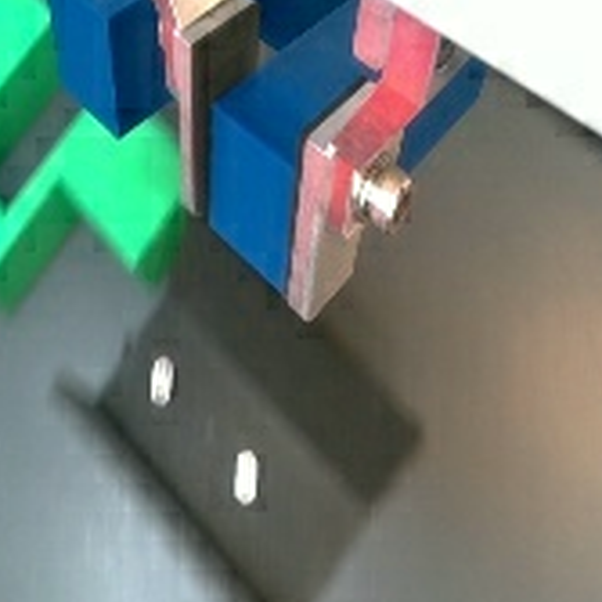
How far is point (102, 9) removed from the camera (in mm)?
160

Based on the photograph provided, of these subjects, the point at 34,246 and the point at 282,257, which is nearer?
the point at 282,257

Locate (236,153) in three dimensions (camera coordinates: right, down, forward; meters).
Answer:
(-0.017, -0.028, 0.143)

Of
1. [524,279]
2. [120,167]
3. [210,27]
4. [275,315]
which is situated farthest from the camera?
[524,279]

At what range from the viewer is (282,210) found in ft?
0.455

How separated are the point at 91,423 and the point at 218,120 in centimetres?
12.5

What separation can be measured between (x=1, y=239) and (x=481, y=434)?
0.752 feet

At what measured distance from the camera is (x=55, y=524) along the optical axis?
24.8 cm

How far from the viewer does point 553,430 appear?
0.265m

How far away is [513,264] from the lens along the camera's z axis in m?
0.282

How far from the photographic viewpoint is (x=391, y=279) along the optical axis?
0.279 metres

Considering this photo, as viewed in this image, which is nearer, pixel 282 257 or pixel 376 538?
pixel 282 257

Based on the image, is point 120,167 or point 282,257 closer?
point 282,257

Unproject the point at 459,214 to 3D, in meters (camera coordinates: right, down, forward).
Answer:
(0.076, -0.031, 0.287)

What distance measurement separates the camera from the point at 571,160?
0.967ft

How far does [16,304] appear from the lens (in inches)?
10.68

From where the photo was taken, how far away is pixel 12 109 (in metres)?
0.279

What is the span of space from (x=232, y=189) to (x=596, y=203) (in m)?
0.212

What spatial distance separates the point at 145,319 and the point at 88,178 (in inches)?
2.24

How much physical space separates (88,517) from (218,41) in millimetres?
183

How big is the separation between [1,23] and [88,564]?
206 mm

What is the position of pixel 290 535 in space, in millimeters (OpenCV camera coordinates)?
(-5, 77, 244)

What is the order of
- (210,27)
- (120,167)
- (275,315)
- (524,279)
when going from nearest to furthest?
(210,27), (275,315), (120,167), (524,279)
